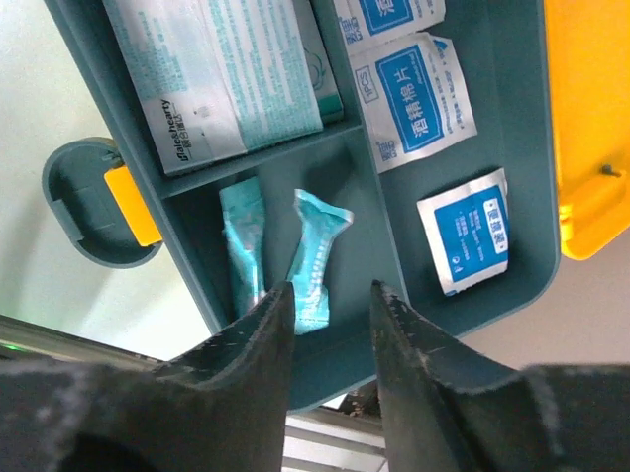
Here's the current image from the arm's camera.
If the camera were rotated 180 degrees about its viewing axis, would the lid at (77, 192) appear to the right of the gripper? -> yes
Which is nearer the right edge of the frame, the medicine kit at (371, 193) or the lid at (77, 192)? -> the medicine kit
